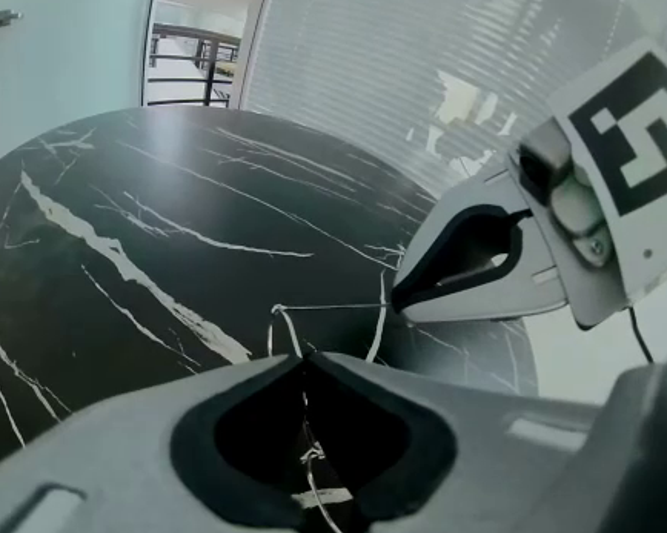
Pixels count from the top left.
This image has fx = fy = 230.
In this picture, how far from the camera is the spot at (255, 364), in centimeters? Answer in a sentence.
The distance from the camera to the spot at (255, 364) is 9.8 centimeters.
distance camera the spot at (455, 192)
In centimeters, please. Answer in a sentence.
From the lens, the spot at (455, 192) is about 14.6 centimeters away.
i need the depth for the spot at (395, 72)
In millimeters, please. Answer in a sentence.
Relative to the camera, the spot at (395, 72) sits at a depth of 473 millimeters.
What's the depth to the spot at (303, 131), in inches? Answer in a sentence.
Looking through the camera, the spot at (303, 131) is about 20.1 inches away.
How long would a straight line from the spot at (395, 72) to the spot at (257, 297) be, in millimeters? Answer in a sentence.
The distance of the spot at (395, 72) from the spot at (257, 297) is about 638 millimeters.
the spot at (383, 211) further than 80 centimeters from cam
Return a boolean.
false
